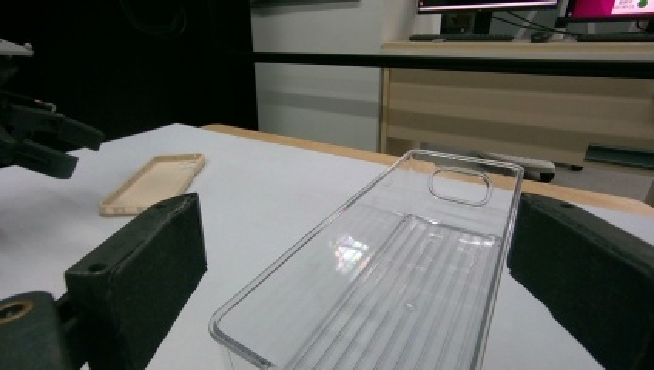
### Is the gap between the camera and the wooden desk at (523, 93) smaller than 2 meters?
yes

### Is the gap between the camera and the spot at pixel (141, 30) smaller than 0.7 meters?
no

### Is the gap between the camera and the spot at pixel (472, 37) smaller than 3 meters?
yes

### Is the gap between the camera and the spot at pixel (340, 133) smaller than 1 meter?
no

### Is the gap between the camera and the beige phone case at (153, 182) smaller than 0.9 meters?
yes

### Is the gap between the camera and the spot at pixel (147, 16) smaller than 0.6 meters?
no

